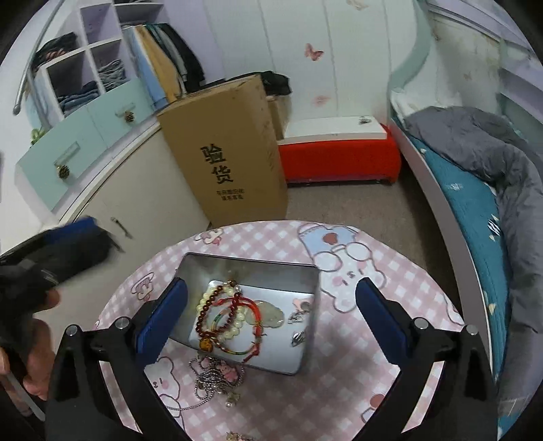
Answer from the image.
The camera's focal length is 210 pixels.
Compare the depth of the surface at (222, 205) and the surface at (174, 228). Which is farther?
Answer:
The surface at (222, 205).
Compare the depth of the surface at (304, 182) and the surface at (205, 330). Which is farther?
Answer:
The surface at (304, 182).
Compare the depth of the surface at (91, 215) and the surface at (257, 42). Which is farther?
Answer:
The surface at (257, 42).
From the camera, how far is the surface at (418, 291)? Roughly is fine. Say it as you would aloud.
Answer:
Eighteen centimetres.
